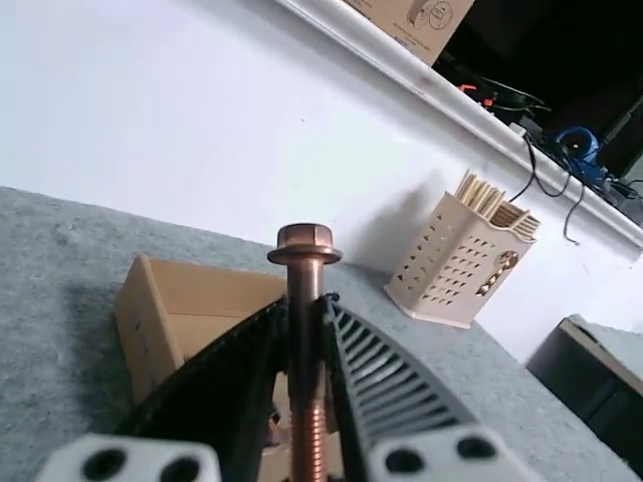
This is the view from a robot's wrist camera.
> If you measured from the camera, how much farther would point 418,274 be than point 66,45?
258 millimetres
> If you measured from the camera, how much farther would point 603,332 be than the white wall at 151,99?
706 millimetres
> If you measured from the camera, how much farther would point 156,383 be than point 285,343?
139 millimetres
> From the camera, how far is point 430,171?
690 millimetres
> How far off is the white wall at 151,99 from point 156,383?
288 millimetres
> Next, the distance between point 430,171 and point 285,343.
612 millimetres
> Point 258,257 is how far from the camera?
549 millimetres
